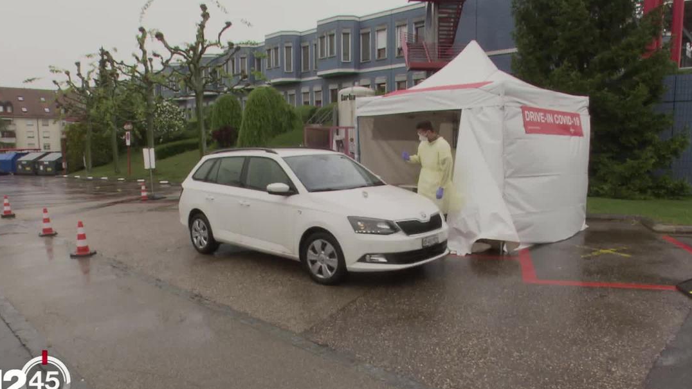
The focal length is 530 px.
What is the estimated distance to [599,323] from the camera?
5.18 metres

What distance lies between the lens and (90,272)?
7.74 meters

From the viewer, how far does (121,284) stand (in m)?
6.98

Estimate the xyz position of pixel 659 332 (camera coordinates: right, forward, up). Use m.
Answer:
(2.96, 4.89, -1.30)

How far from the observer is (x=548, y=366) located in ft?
13.8

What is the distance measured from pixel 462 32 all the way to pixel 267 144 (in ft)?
40.5

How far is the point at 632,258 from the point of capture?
802cm

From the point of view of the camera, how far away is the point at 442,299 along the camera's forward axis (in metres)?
6.05

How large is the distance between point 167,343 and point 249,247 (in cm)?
288

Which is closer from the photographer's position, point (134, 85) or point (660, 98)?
point (660, 98)

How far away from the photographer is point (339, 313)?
561cm

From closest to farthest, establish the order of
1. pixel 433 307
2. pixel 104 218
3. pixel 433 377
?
pixel 433 377, pixel 433 307, pixel 104 218

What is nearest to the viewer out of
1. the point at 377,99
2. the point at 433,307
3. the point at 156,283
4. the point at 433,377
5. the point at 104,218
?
the point at 433,377

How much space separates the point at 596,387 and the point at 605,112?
13508mm

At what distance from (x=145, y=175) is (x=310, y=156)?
2814cm

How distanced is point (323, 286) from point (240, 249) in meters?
2.85

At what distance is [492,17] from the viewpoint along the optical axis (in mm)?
26986

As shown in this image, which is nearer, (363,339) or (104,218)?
(363,339)

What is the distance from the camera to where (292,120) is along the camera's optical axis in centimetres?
3237

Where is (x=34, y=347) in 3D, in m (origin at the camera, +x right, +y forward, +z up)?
(-2.84, 4.81, -1.40)

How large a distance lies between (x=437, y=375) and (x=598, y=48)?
1450 cm

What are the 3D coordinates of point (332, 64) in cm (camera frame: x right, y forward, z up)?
(-98, 3963, 968)
